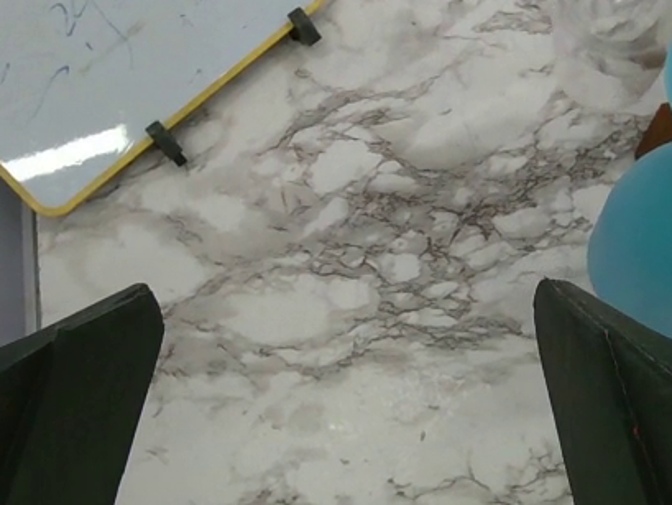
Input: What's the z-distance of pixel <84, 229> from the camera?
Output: about 54.5 cm
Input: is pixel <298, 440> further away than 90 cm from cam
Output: no
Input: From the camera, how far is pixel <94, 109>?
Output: about 51.2 cm
